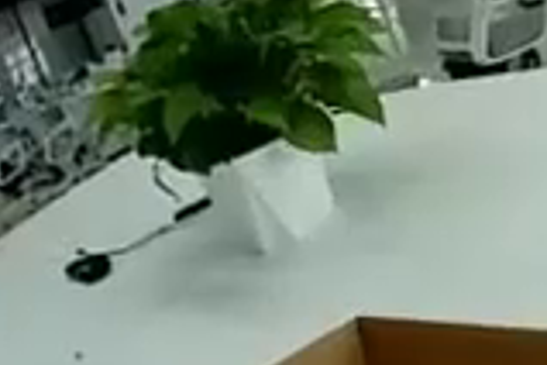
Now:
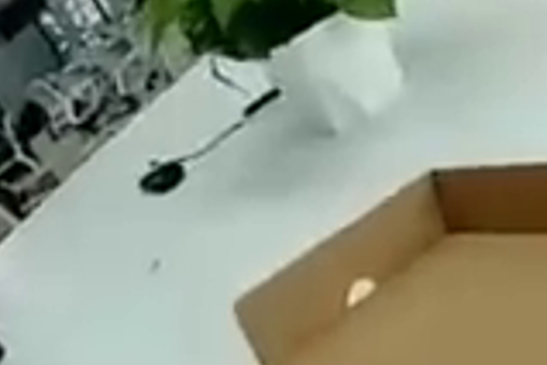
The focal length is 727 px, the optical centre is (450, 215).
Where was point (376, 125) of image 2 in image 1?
[303, 253]
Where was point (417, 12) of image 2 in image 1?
[355, 146]
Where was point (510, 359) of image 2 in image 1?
out of view
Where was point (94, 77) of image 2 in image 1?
[23, 140]
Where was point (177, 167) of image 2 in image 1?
[104, 259]
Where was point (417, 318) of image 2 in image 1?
out of view
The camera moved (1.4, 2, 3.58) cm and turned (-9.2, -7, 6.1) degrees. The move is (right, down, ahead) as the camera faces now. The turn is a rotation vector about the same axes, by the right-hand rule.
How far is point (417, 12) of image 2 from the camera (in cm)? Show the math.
Same point in image 1: (355, 146)
Lens distortion: too large to triangulate
Estimated depth ≈ 112.6 cm
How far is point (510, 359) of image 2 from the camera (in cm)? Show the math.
Same point in image 1: out of view, so can't triangulate
Estimated depth ≈ 28.2 cm
